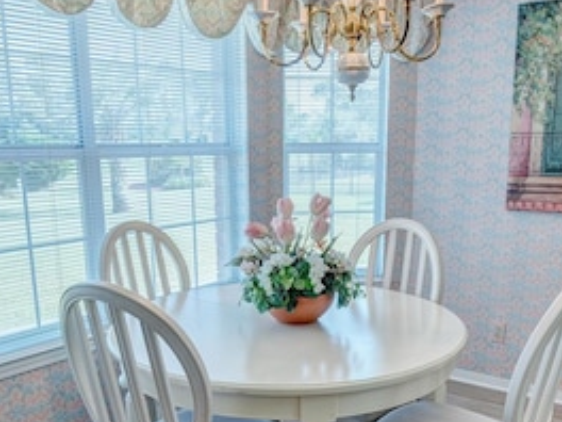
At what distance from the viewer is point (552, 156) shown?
3.29 metres

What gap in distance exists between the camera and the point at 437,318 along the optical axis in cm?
222

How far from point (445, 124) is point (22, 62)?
2.18 metres

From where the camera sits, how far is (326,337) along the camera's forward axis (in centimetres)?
201

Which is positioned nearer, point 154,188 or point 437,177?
point 154,188

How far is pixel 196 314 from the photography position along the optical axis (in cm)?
228

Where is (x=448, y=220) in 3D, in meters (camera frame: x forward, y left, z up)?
(3.68, -0.94, -0.07)

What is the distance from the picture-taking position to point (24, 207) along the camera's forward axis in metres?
2.61

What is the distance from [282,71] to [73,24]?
1234mm

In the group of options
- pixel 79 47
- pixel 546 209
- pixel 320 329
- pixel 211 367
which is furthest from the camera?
pixel 546 209

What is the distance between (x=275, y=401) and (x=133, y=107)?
1803mm

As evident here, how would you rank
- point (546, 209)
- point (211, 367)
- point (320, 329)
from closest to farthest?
point (211, 367) → point (320, 329) → point (546, 209)

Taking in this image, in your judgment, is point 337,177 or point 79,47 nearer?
point 79,47

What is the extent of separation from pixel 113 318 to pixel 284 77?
93.9 inches

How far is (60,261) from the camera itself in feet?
9.03

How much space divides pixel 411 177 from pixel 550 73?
0.90 m

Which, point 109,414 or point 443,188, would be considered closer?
point 109,414

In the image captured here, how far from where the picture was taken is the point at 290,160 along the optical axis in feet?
12.1

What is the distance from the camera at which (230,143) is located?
11.6 ft

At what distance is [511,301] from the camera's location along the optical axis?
11.5 ft

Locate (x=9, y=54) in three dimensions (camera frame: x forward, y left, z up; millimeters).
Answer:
(2558, 1024, 576)

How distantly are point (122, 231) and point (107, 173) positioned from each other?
0.41 meters

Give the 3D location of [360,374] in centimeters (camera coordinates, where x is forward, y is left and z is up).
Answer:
(168, -21, -44)
